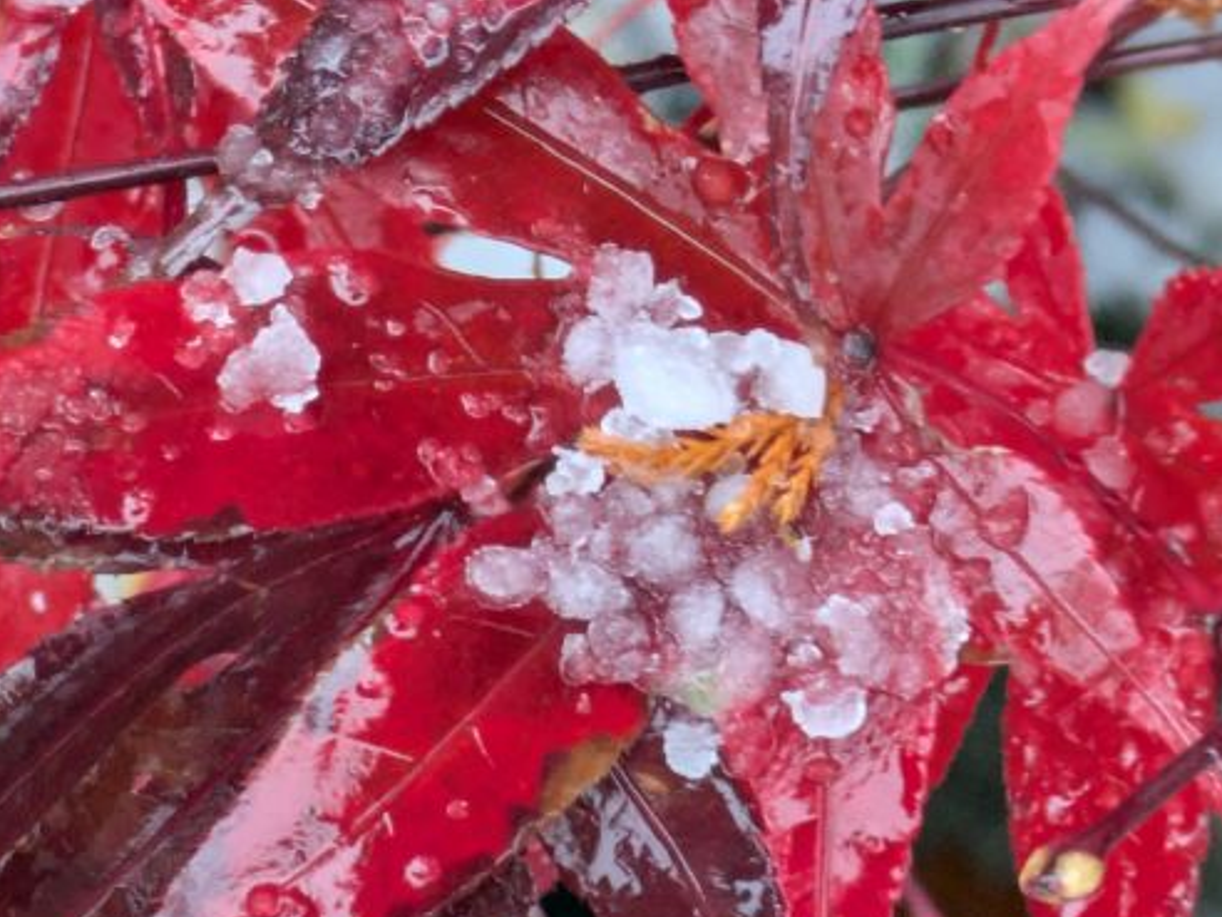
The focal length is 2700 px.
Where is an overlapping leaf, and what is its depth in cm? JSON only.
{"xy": [371, 806], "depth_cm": 15.3}
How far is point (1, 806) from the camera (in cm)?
15.6
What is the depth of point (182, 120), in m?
0.18
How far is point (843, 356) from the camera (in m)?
0.16
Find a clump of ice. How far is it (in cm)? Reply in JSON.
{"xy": [716, 577], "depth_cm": 16.4}
